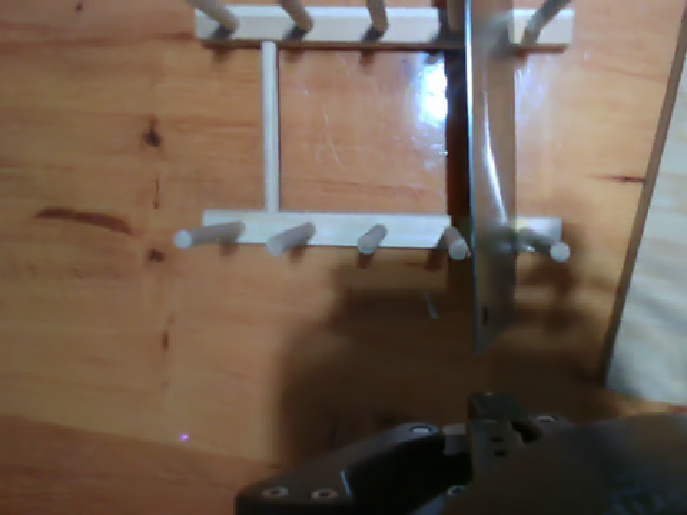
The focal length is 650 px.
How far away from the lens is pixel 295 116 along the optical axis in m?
0.394

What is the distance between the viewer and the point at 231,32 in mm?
374

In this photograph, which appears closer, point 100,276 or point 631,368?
point 631,368

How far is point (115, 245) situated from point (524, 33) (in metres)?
0.277

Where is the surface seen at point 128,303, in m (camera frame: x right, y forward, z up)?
(-0.137, 0.423, -0.030)

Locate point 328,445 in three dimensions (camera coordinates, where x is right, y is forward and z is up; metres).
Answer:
(-0.010, 0.421, -0.122)

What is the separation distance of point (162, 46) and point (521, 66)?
214 mm

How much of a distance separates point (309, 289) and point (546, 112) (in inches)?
7.03

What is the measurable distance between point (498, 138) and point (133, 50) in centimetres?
22.6

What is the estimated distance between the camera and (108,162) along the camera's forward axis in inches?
16.20

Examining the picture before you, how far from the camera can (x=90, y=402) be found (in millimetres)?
436

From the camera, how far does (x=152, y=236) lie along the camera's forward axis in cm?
41.5

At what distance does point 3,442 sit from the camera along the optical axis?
447mm

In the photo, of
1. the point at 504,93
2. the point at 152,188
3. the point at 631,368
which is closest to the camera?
the point at 504,93

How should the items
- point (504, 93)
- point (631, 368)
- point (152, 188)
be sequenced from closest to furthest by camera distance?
point (504, 93) < point (631, 368) < point (152, 188)

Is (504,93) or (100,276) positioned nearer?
(504,93)

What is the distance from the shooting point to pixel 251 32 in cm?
37.2

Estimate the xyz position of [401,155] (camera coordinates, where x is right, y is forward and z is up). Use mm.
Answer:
(35, 390, 62)

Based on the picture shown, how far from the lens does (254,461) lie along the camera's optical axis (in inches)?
16.89

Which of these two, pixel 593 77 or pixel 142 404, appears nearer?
pixel 593 77

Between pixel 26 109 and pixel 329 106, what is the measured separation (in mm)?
187

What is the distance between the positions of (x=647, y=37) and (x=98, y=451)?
0.429 meters

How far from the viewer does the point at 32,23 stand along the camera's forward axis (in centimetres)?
40.4
